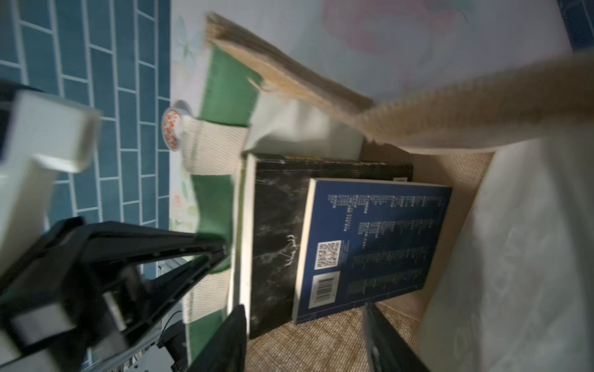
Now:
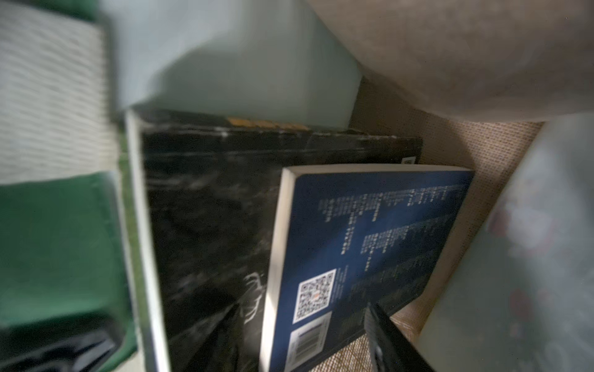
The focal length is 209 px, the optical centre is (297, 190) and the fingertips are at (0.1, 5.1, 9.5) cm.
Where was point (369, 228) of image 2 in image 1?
[362, 217]
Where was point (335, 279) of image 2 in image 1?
[341, 248]
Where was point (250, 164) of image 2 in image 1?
[292, 176]
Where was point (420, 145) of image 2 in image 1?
[411, 170]
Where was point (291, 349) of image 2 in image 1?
[313, 288]
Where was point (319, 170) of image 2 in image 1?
[328, 179]
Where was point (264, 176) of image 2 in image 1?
[298, 181]
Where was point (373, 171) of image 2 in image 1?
[361, 182]
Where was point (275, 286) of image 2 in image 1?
[304, 240]
